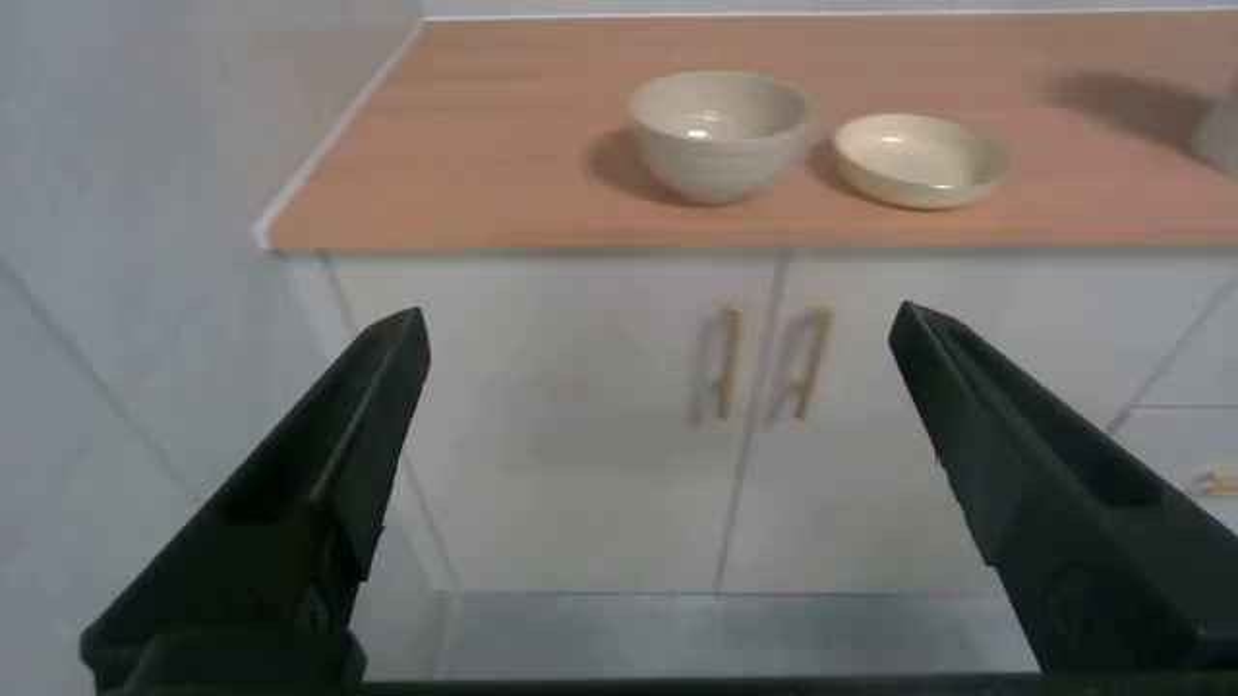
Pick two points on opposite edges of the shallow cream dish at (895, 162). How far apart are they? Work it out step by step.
Actual size ≈ 14.4 cm
Endpoints: (836, 162), (1001, 162)
Size in pixels = 1001 − 836 = 165 px
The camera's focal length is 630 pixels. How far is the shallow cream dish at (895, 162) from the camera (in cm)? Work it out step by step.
Depth = focal length × actual size / size in pixels = 630 × 14.4 / 165 = 55.0 cm
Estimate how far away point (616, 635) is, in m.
1.030
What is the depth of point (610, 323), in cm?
58.0
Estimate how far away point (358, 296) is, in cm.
55.3
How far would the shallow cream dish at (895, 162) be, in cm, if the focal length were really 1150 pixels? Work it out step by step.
Depth = focal length × actual size / size in pixels = 1150 × 14.4 / 165 = 100.4 cm
